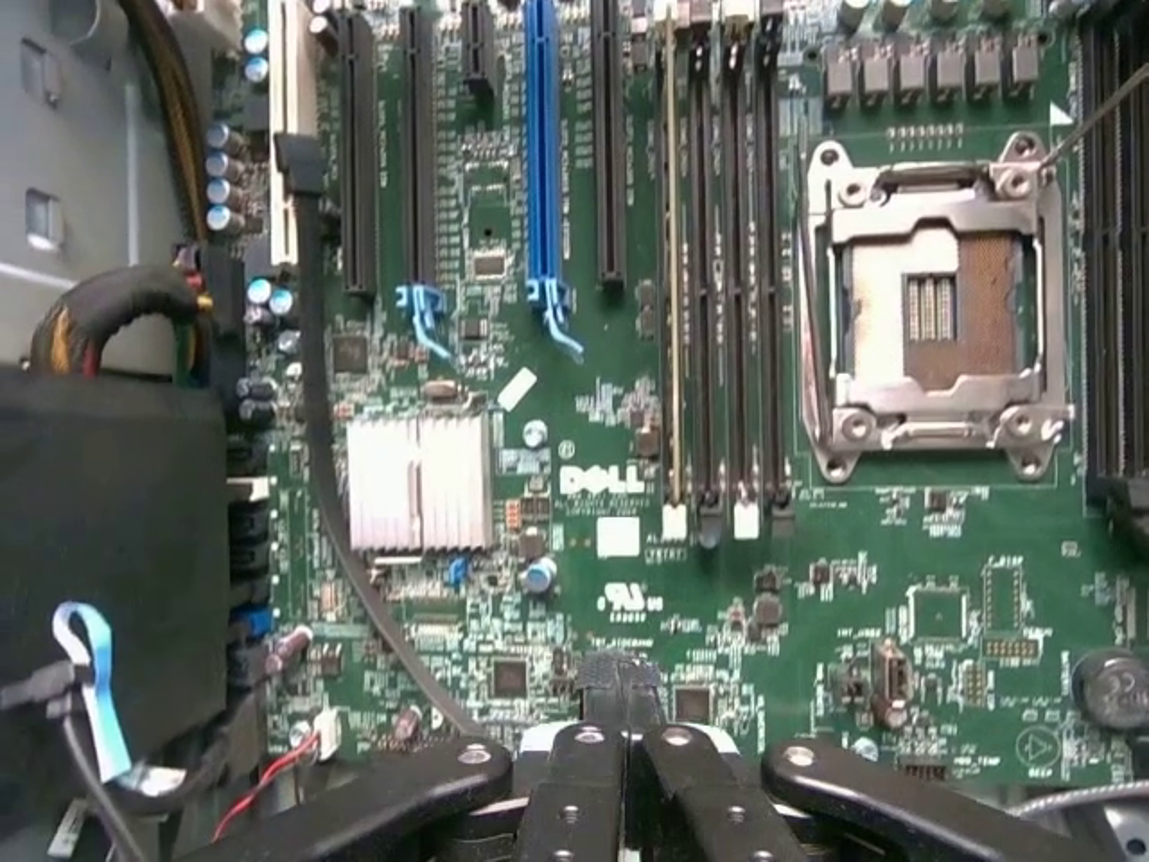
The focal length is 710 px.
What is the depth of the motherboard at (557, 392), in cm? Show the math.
True size ~ 26.6 cm
Opposite edges: (248, 392), (1126, 392)
Apparent size = 1126 - 248 = 878 px
Depth = focal length * true size / apparent size = 710 * 26.6 / 878 = 21.5 cm
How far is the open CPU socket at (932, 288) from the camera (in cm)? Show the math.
True size ~ 8.4 cm
Opposite edges: (928, 162), (939, 449)
Apparent size = sqrt((939 - 928)**2 + (449 - 162)**2) = 287 px
Depth = focal length * true size / apparent size = 710 * 8.4 / 287 = 20.8 cm
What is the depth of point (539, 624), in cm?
22.5
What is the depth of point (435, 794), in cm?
9.0
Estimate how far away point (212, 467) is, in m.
0.206
